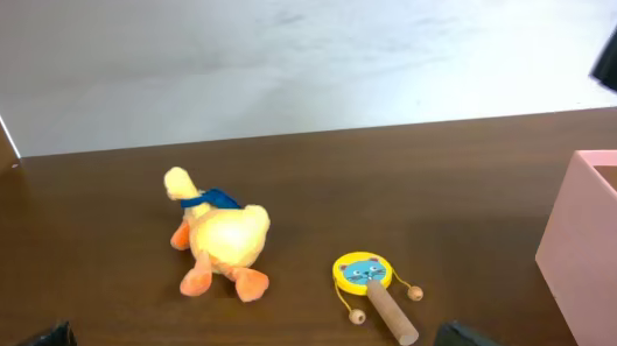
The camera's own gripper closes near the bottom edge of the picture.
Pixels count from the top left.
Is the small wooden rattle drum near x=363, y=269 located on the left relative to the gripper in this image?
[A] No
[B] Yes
[A] No
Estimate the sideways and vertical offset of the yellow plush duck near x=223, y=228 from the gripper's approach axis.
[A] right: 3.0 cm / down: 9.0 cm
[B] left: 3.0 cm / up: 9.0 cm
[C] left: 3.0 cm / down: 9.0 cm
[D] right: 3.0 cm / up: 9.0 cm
[C] left: 3.0 cm / down: 9.0 cm
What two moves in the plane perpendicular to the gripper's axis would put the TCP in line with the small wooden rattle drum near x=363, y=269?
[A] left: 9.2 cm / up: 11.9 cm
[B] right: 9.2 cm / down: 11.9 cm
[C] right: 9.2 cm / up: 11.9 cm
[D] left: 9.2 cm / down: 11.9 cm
[B] right: 9.2 cm / down: 11.9 cm
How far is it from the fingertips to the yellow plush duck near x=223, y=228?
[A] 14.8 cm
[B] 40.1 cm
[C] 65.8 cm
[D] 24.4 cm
[D] 24.4 cm
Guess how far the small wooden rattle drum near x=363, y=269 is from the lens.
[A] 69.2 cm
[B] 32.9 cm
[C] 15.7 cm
[B] 32.9 cm
